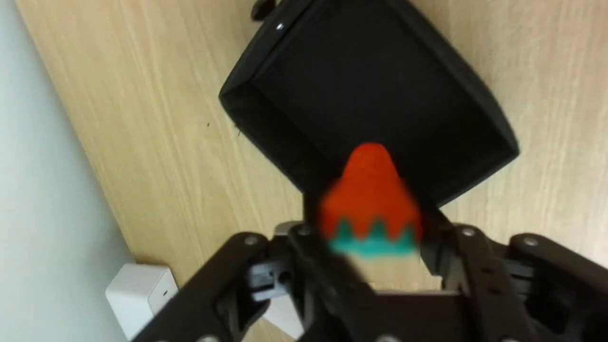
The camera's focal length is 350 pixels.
(1) Can you tell how far the point at <315, 222> is from the camera? Report lengths in millimetres. Tell me briefly.
Solution: Close to 135 mm.
(2) Can you tell how far the point at <433, 251> is from the camera? Report lengths in millimetres. Tell me briefly.
Solution: Close to 140 mm.
(3) Can you tell how far the red strawberry located at <370, 190> is from the camera? Report lengths in millimetres. Tell me briefly.
Solution: Close to 146 mm.
(4) Can you tell how far the point at <106, 71> is from the camera? Report lengths in millimetres. Tell me briefly.
Solution: Close to 381 mm.
(5) Can you tell how far the point at <105, 325> is from the camera? Report lengths in millimetres. Tell me briefly.
Solution: Close to 568 mm.
(6) Can you tell how far the point at <551, 230> is from the camera? Report lengths in millimetres. Tell me briefly.
Solution: Close to 286 mm.
(7) How far is the point at <179, 259> from me, looking through this camera? Report lengths in millimetres. Tell me briefly.
Solution: Somewhere near 490 mm.
(8) The point at <581, 142> — depth? Report lengths in millimetres. Tell me briefly.
Solution: 252 mm, roughly.
